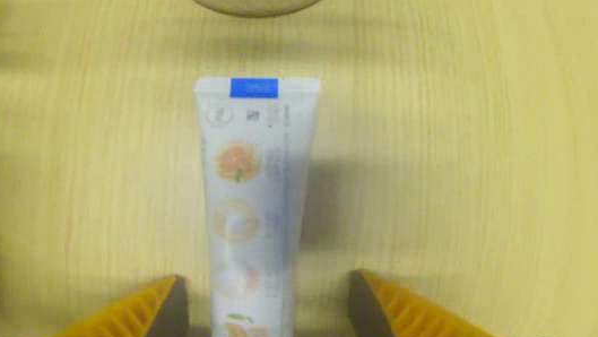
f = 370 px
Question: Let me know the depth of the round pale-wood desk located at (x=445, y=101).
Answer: 16 centimeters

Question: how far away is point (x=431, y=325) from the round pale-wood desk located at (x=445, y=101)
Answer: 11 centimeters

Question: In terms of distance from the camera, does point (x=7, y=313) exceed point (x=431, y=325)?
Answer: Yes

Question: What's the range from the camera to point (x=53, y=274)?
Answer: 15 centimeters

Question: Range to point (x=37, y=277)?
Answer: 15 centimeters

